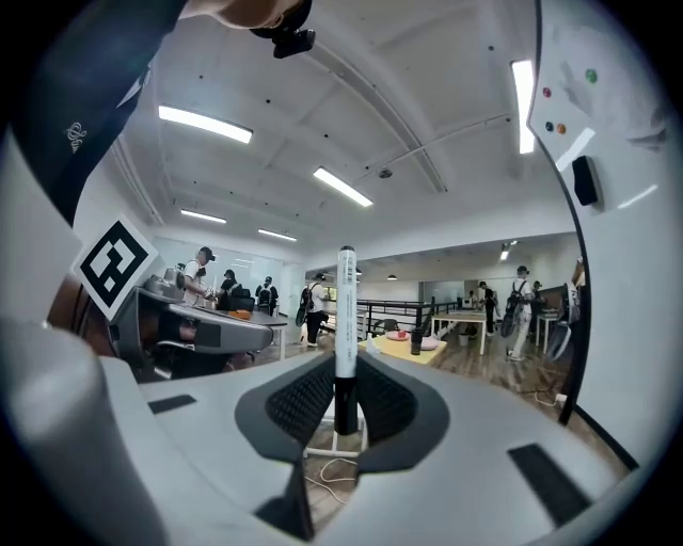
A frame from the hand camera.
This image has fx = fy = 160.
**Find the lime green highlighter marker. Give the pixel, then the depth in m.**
I can't spot any lime green highlighter marker.

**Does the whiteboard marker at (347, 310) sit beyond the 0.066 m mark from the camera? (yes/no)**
Yes.

